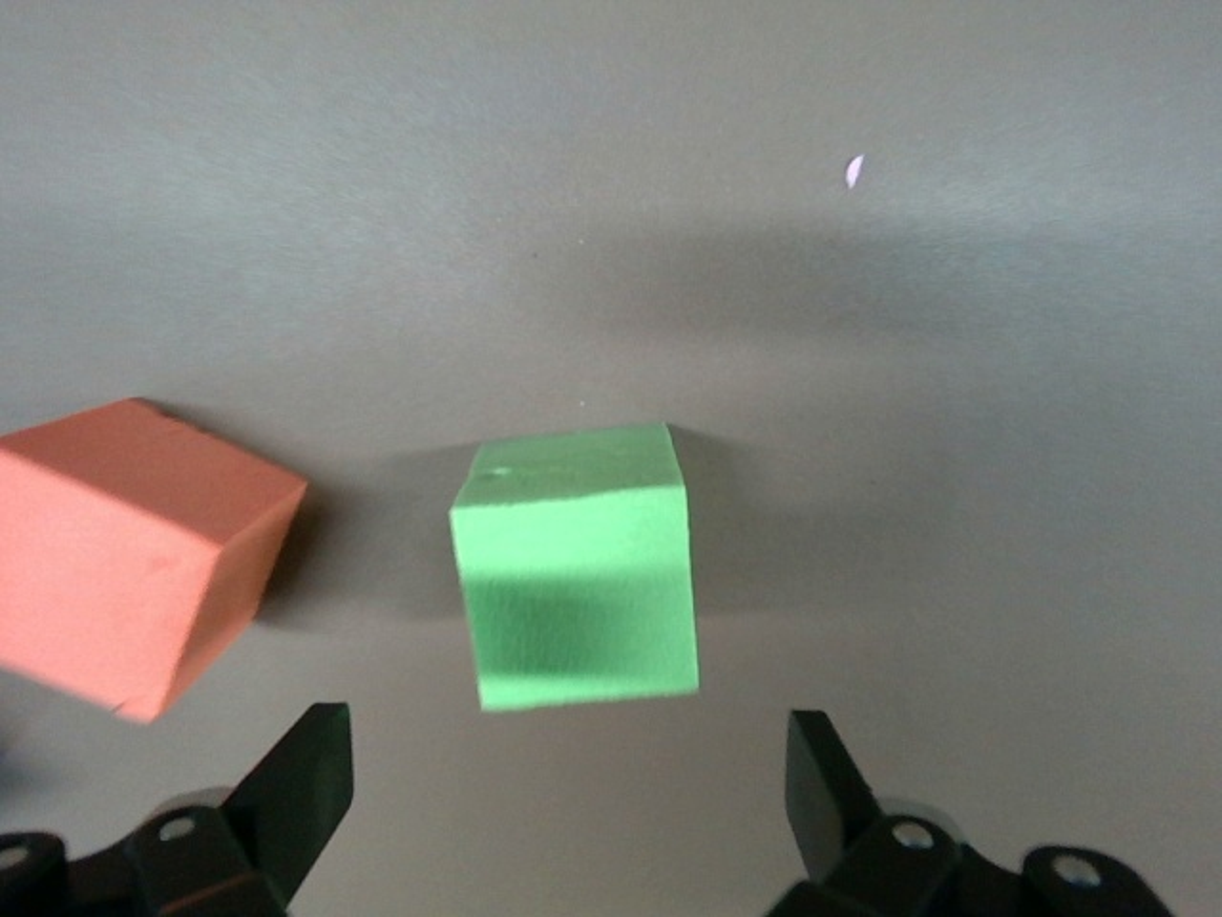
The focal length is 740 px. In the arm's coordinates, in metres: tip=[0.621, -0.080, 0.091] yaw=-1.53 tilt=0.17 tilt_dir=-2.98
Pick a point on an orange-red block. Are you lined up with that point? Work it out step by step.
Orange-red block: pixel (132, 556)
Spot straight below the gripper: (576, 660)
Offset right in the image ≈ -0.113 m
Offset up in the image ≈ 0.034 m
Image right, in the arm's axes = (cos(yaw), sin(yaw)) = (cos(-1.53), sin(-1.53)) = (0.041, -0.999)
Image up, in the arm's axes = (-sin(yaw), cos(yaw)) = (0.999, 0.041)
Move = offset right × image right + offset up × image up = -0.113 × (0.041, -0.999) + 0.034 × (0.999, 0.041) = (0.029, 0.114) m
Goal = tip + move = (0.621, -0.080) + (0.029, 0.114) = (0.650, 0.034) m
Length of the move = √(0.029² + 0.114²) = 0.118 m
Lined up (within 0.02 m)? 0.118 ≥ 0.02, so no
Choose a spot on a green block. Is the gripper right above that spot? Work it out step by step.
Green block: pixel (579, 568)
Spot straight below the gripper: (576, 660)
Offset right in the image ≈ 0.002 m
Offset up in the image ≈ 0.027 m
Image right, in the arm's axes = (cos(yaw), sin(yaw)) = (cos(-1.53), sin(-1.53)) = (0.041, -0.999)
Image up, in the arm's axes = (-sin(yaw), cos(yaw)) = (0.999, 0.041)
Move = offset right × image right + offset up × image up = 0.002 × (0.041, -0.999) + 0.027 × (0.999, 0.041) = (0.027, -0.001) m
Goal = tip + move = (0.621, -0.080) + (0.027, -0.001) = (0.648, -0.081) m
Length of the move = √(0.027² + (-0.001)²) = 0.027 m
Lined up (within 0.02 m)? 0.027 ≥ 0.02, so no
